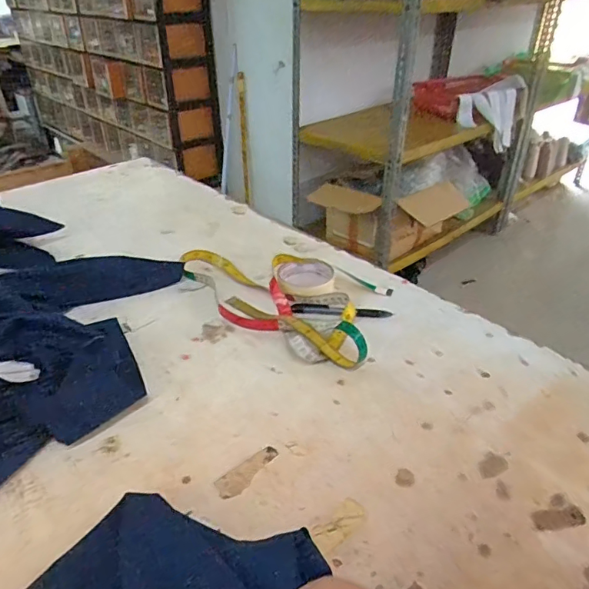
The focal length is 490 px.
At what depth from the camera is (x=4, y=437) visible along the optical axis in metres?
0.46

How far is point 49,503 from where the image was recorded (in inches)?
16.66

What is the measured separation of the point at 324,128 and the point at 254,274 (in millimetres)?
1213

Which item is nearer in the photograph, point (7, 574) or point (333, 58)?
point (7, 574)

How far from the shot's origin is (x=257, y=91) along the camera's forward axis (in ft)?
6.51

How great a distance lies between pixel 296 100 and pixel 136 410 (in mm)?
1597

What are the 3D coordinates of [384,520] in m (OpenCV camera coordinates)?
(0.075, 0.189, 0.406)

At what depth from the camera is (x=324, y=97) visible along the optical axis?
1928mm

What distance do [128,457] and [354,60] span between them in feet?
5.42

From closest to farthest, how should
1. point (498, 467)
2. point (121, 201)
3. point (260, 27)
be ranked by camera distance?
point (498, 467) → point (121, 201) → point (260, 27)

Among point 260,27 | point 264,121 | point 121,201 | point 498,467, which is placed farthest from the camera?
point 264,121

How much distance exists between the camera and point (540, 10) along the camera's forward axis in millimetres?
2116

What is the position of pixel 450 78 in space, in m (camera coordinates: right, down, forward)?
(0.754, -1.039, 2.348)

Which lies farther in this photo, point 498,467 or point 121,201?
point 121,201

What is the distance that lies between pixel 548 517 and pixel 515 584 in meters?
0.07

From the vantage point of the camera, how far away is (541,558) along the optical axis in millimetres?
380

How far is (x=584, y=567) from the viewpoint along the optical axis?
0.37 meters

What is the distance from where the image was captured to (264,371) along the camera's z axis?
0.56m

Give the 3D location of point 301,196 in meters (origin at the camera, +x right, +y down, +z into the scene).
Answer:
(0.030, -0.404, 2.007)

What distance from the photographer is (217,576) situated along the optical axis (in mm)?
321

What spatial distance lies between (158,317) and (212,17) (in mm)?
1800

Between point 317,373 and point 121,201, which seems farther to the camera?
point 121,201

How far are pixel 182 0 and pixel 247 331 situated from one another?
192.7cm
